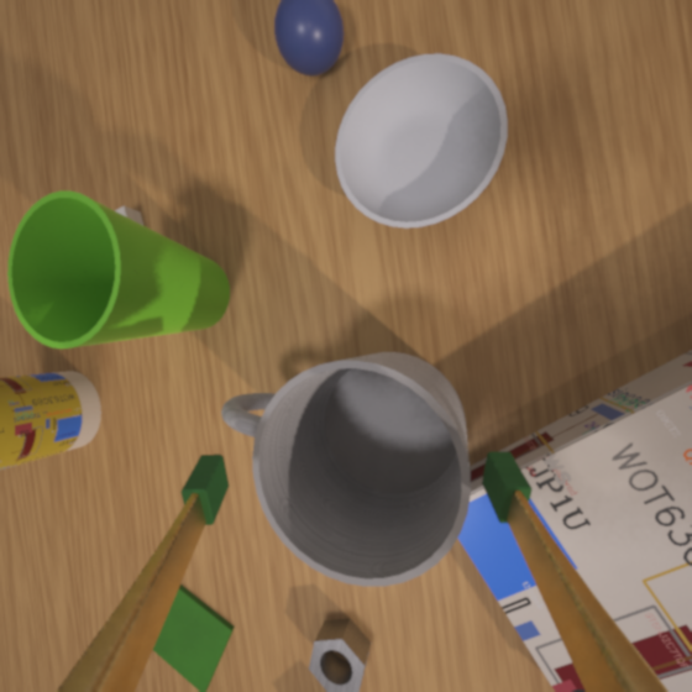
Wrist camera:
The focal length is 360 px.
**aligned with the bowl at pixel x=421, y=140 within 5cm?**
No.

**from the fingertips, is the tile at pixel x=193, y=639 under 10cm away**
No.

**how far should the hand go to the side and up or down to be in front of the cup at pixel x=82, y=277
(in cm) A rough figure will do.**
16 to the left and 5 up

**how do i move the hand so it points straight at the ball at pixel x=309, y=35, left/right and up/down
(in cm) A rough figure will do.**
2 to the left and 17 up

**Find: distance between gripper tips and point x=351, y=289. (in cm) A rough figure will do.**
12

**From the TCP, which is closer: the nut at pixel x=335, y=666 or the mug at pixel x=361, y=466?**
mug

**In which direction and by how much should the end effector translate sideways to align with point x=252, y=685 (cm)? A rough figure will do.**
7 to the left

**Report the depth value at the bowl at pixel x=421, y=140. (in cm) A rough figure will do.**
20

